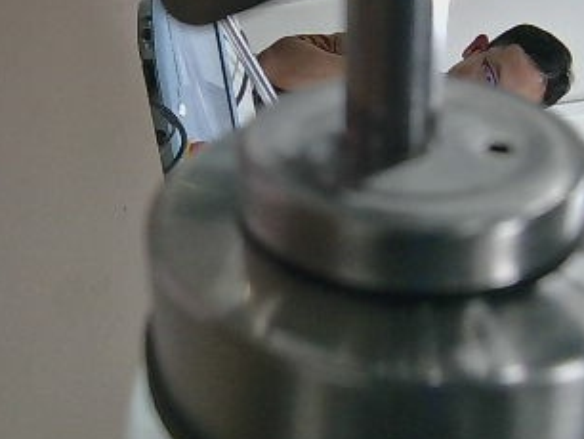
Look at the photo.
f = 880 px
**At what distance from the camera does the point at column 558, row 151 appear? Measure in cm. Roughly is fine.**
18 cm

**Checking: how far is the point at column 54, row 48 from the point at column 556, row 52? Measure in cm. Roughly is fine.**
151 cm

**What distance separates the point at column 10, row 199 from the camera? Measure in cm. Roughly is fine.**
44 cm

